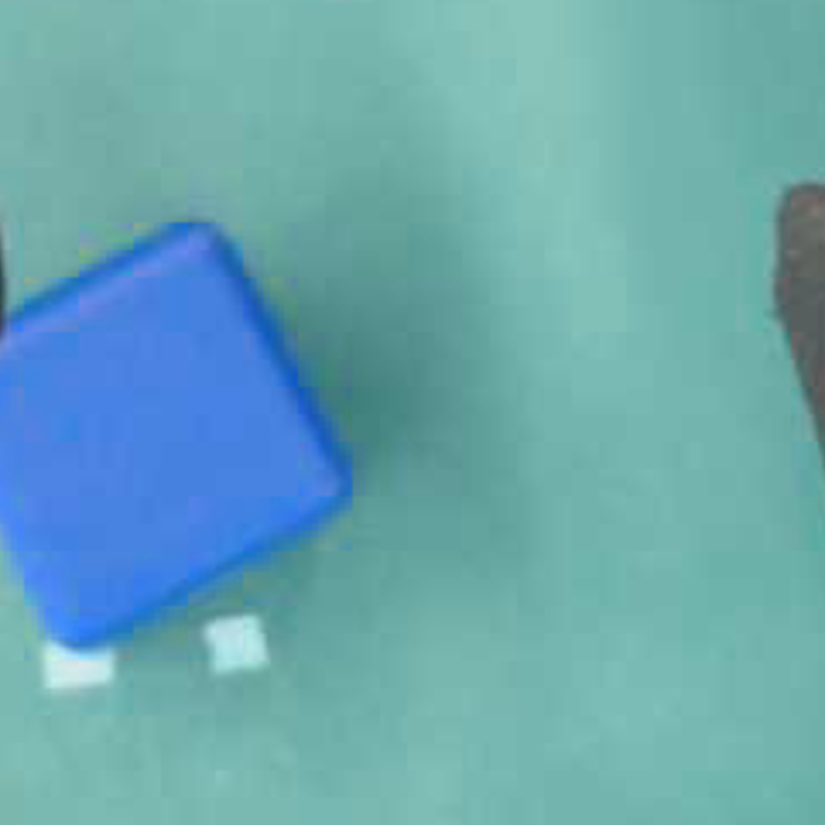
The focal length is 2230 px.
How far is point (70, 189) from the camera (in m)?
0.29
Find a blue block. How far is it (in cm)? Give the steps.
Location: (145, 446)
Opposite edges: (59, 289), (212, 575)
Span in the image = sqrt((212 - 59)**2 + (575 - 289)**2) = 324 px
Physical span ~ 3.9 cm
Depth = focal length * physical span / span in the image = 2230 * 3.9 / 324 = 26.8 cm
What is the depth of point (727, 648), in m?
0.29
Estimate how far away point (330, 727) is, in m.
0.28
